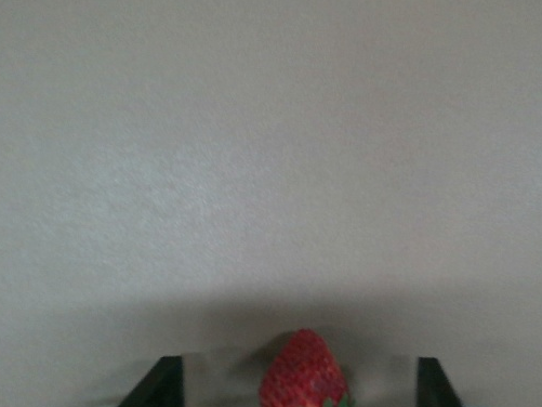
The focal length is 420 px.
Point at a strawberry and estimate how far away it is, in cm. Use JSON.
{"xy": [303, 392], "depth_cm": 13.6}
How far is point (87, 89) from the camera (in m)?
0.161
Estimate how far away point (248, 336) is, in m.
0.158
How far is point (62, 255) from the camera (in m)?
0.151
